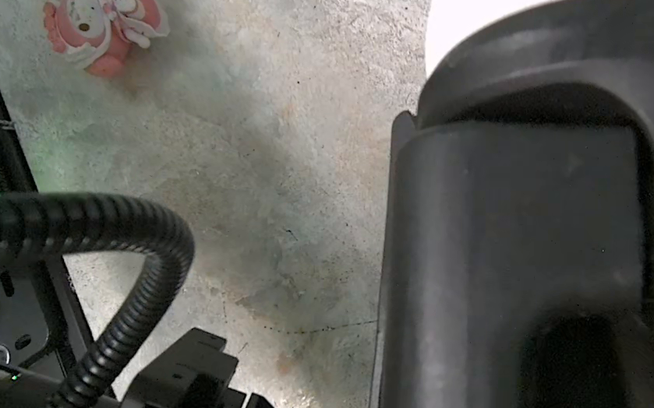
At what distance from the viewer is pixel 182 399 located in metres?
0.153

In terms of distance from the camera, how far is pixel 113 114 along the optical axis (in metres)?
0.362

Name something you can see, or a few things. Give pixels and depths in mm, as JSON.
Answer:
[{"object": "pink figurine", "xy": [104, 20], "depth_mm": 344}]

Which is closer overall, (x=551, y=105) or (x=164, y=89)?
(x=551, y=105)

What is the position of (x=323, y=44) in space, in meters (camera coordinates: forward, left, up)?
(0.323, -0.002, 0.089)

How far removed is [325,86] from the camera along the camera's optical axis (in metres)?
0.318

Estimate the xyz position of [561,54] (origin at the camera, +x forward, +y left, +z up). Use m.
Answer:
(0.069, -0.033, 0.020)

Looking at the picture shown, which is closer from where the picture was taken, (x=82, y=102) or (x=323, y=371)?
(x=323, y=371)

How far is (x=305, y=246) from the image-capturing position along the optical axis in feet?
1.004

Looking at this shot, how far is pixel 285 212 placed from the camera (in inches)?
12.34

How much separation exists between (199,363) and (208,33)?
234mm

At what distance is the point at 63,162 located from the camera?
0.368 meters

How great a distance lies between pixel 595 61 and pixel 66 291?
34.8 centimetres

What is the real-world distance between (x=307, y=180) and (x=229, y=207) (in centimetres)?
4.9

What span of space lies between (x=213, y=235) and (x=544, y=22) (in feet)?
0.900

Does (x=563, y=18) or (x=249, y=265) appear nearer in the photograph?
(x=563, y=18)

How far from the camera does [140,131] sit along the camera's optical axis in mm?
354

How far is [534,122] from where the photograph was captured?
74 millimetres
